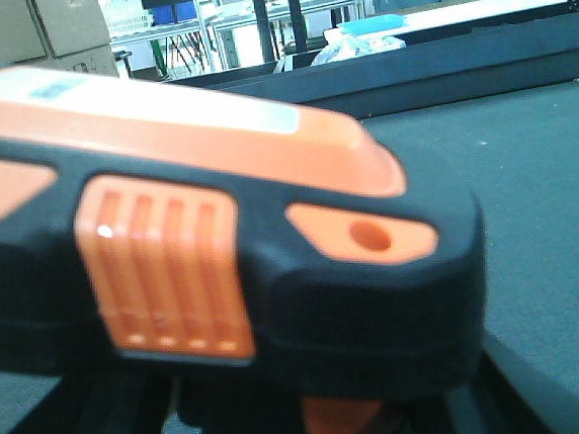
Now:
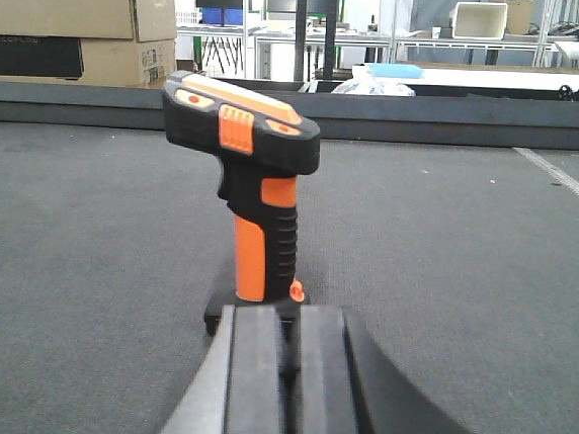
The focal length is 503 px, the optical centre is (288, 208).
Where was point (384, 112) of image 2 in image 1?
[396, 74]
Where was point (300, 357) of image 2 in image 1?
out of view
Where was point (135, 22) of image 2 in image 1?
[43, 33]
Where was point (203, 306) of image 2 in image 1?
out of view
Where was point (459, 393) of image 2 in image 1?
out of view
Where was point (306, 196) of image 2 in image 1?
hidden
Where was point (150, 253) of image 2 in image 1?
hidden
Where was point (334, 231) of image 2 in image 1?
hidden
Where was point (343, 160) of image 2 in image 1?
hidden
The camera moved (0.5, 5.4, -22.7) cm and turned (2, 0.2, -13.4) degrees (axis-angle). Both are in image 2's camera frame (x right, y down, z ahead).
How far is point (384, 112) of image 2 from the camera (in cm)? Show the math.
Match in image 1: (396, 74)
Lens distortion: small
Without the rotation = (396, 74) rotated by (-2, -0.2, 13.4) degrees = (419, 121)
Shift in x = 419 − 384 = 35 px
Pixels from centre = 419 − 288 = 131 px
Depth = (focal length × move right − pixels from centre × move ahead) ÷ shift = (503 × 0.5 − 131 × (-22.7)) ÷ 35 = (251.5 − (-2973.7)) ÷ 35 = 3225.2 ÷ 35 = 92.1 cm
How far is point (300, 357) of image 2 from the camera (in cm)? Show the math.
Match in image 1: out of view, so can't triangulate
Estimated depth ≈ 9.4 cm
